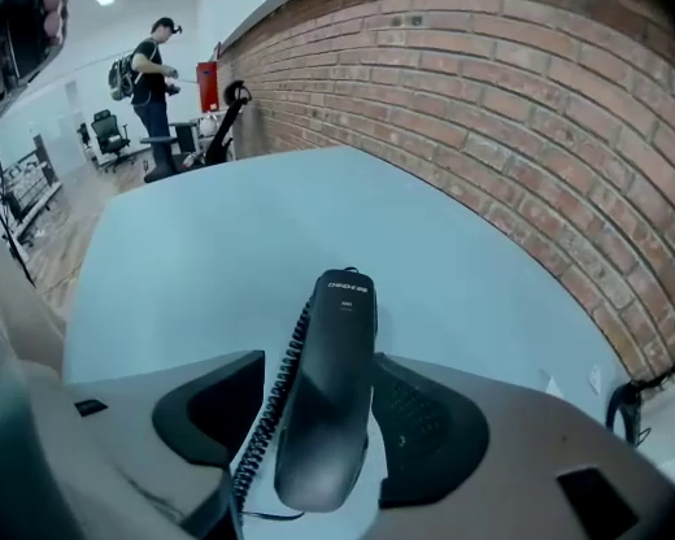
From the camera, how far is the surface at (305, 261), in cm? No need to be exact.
27 centimeters.

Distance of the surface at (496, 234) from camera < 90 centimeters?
Yes.

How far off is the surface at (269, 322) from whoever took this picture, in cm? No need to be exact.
21 centimeters.

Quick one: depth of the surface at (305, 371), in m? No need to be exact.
0.11 meters.

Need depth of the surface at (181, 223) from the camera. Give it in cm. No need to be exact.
28 centimeters.

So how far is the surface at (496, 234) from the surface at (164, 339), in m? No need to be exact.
0.62 meters.

